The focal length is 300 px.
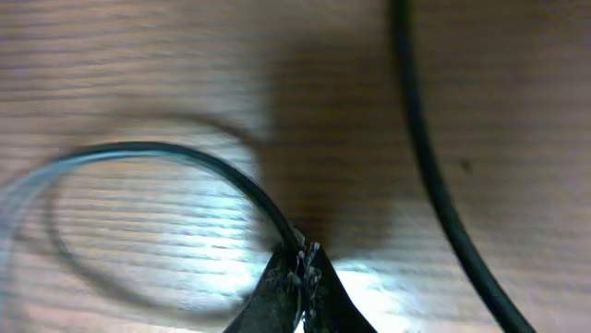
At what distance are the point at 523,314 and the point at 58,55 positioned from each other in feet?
0.553

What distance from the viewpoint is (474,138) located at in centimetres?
8.3

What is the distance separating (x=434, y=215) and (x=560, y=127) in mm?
40

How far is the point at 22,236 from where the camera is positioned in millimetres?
114

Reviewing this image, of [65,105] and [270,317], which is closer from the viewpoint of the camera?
[270,317]

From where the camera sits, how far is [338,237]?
0.096 metres

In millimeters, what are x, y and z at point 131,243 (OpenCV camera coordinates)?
(-58, 28, 108)

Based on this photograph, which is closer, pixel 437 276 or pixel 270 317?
pixel 270 317

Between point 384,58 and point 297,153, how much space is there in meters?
0.036

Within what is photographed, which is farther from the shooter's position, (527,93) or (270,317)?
(527,93)

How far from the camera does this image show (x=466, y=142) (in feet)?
0.275

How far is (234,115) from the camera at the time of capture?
0.091 metres

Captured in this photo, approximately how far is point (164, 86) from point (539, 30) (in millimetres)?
103

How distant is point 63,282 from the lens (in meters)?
0.117

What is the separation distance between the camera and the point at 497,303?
0.094m

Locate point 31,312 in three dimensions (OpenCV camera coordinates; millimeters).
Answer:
(-108, 61, 123)

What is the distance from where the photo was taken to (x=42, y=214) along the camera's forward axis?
0.361 feet
